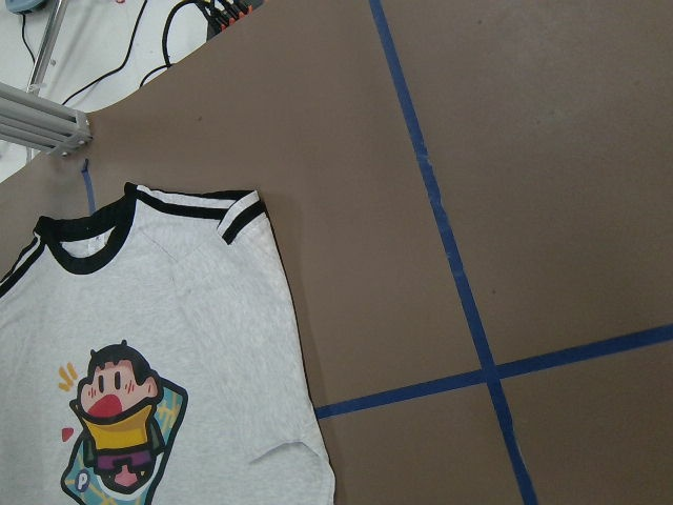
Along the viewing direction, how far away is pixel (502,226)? 36.8 cm
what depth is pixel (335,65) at 45.0 cm
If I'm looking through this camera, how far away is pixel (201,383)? 48.2 cm
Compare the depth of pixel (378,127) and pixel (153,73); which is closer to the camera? pixel (378,127)
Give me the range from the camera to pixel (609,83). 34.4 cm
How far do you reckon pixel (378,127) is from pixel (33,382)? 52.6 cm
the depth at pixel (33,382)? 60.3 cm
